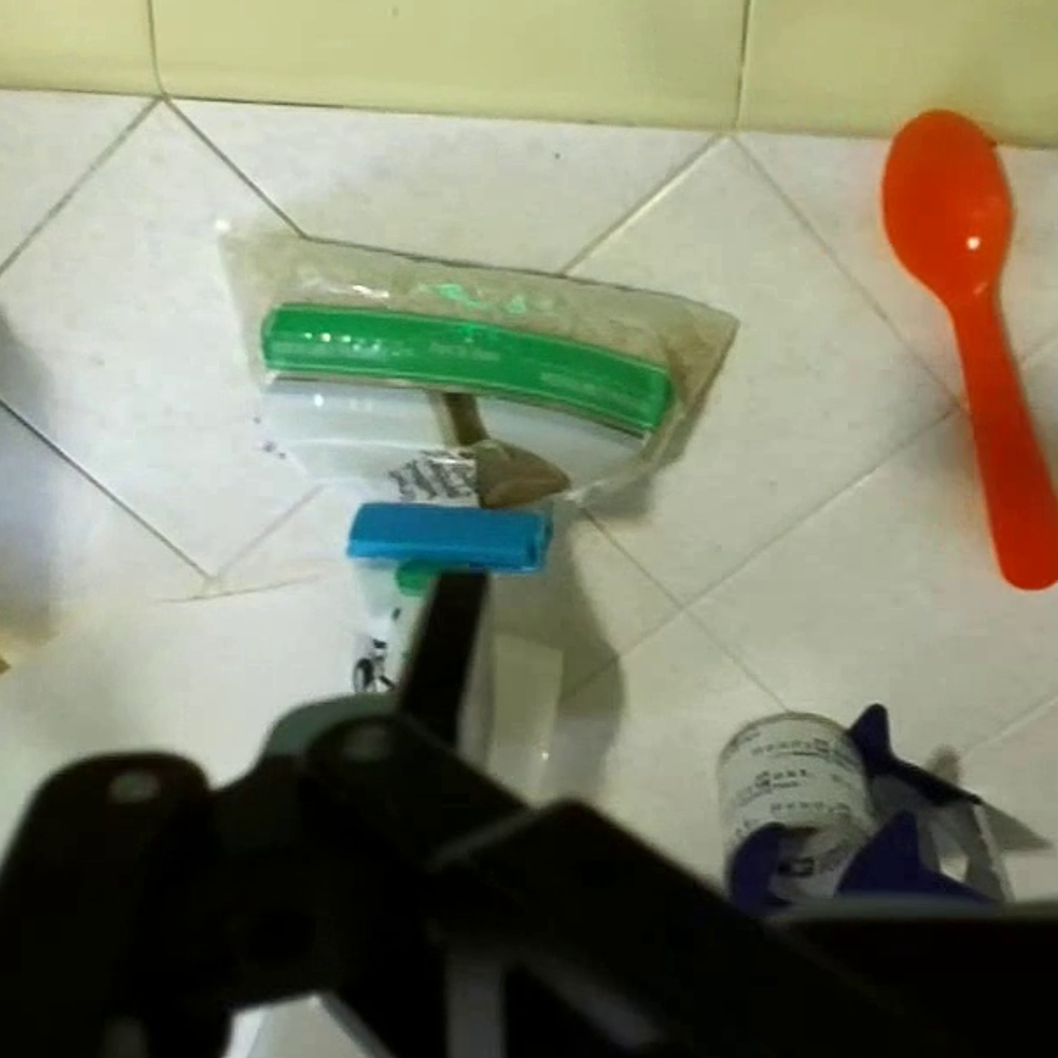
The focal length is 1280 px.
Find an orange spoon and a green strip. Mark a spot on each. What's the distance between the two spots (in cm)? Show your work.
Orange spoon: pixel (943, 169), depth ≈ 34.0 cm
Green strip: pixel (359, 344), depth ≈ 34.0 cm
Gap in the image plane ≈ 16.1 cm
Depth gap = 34.0 - 34.0 = 0.0 cm
Distance = √(gap in the image plane² + depth gap²) = √(16.1² + 0.0²) = 16.1 cm
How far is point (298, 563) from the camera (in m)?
0.417
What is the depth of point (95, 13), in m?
0.337
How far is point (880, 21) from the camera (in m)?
0.332
